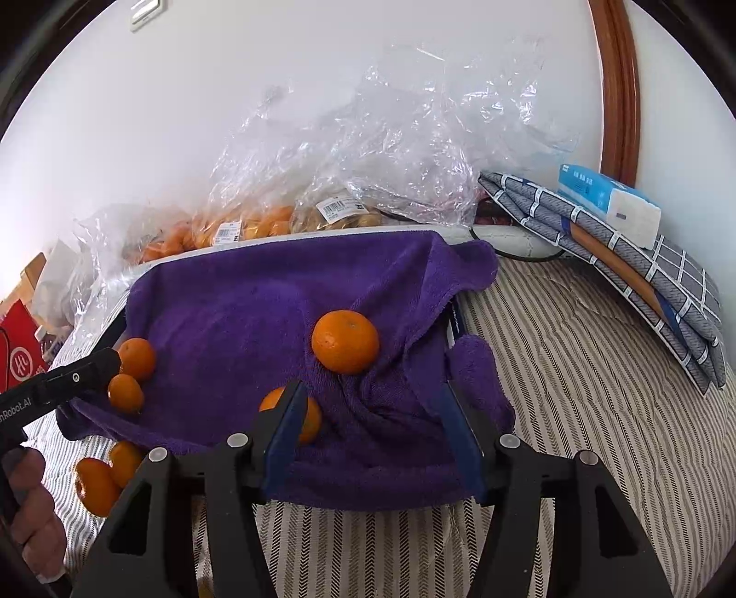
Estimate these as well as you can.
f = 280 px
Taking 7 centimeters as the threshold, is the striped bed near (574, 368) beyond it from the camera?
yes
